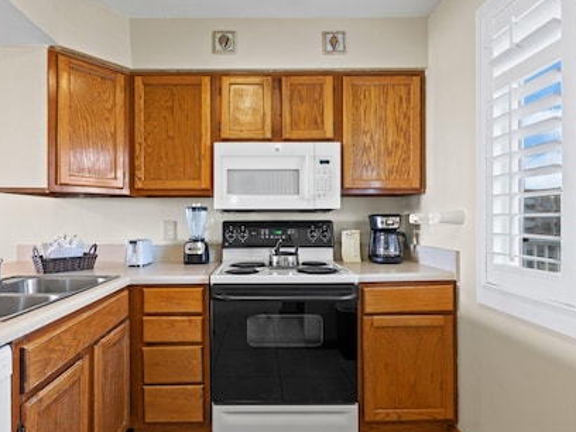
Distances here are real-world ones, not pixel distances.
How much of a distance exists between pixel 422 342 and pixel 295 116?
1488 millimetres

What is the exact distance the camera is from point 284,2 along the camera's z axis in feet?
7.43

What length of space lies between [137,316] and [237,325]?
0.53 metres

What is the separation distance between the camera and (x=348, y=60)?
2.48 m

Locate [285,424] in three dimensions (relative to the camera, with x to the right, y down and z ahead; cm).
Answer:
(-2, 106, 200)

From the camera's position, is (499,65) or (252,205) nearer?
(499,65)

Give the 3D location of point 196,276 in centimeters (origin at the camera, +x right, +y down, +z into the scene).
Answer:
(-49, 32, 206)

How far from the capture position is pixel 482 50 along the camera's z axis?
1.91 metres

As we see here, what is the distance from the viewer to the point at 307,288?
6.70 ft

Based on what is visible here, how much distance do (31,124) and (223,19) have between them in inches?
50.4

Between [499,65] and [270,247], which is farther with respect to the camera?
[270,247]

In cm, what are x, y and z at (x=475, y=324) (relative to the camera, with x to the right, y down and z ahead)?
(90, 53, 199)

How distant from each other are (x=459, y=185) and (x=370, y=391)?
117cm

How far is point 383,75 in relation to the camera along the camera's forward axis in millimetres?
2523

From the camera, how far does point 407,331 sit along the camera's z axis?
2.13m

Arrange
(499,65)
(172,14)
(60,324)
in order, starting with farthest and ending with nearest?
1. (172,14)
2. (499,65)
3. (60,324)

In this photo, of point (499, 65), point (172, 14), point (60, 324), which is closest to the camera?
point (60, 324)

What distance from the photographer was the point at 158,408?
1.99 m

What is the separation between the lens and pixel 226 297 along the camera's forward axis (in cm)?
200

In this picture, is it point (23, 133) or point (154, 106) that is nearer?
point (23, 133)

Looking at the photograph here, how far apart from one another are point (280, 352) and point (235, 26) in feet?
6.36

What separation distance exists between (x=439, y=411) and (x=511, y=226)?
1.08m

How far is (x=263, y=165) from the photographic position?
7.85ft
